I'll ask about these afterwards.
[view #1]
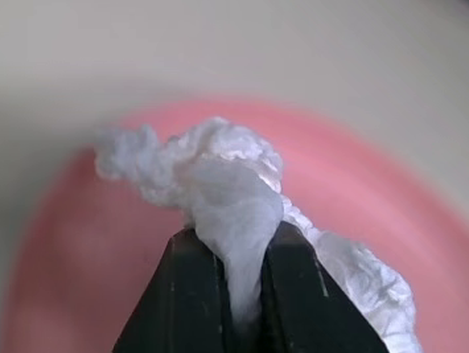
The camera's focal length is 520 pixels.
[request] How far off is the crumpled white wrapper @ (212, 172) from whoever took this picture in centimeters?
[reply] around 8.9 cm
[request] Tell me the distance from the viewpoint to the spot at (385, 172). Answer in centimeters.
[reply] around 25.0 cm
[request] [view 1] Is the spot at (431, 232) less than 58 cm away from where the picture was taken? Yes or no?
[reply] yes
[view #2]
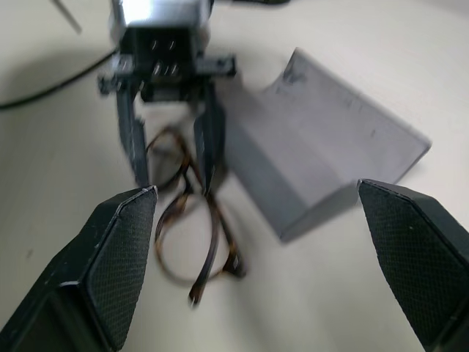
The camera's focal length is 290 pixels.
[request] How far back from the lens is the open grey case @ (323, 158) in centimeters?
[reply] around 21.9 cm
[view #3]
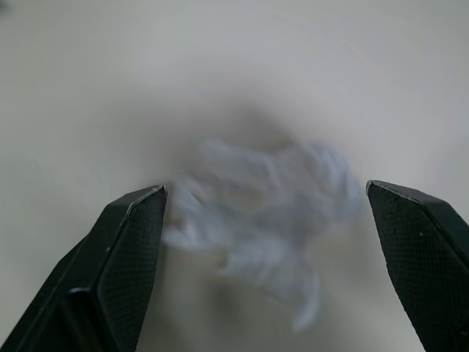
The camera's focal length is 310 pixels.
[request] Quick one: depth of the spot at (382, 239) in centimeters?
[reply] around 9.1 cm
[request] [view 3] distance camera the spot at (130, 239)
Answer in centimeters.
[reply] around 7.1 cm
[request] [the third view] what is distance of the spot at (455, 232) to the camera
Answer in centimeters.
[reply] around 6.5 cm
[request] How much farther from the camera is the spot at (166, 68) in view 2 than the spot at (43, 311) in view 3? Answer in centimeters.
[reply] 12.2 cm
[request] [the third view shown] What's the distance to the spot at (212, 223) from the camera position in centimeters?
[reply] around 10.5 cm
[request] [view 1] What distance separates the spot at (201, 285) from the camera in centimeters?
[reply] around 6.6 cm
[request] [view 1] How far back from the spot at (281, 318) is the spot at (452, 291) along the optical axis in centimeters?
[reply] around 17.4 cm
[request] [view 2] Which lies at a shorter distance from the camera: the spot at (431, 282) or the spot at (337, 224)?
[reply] the spot at (431, 282)
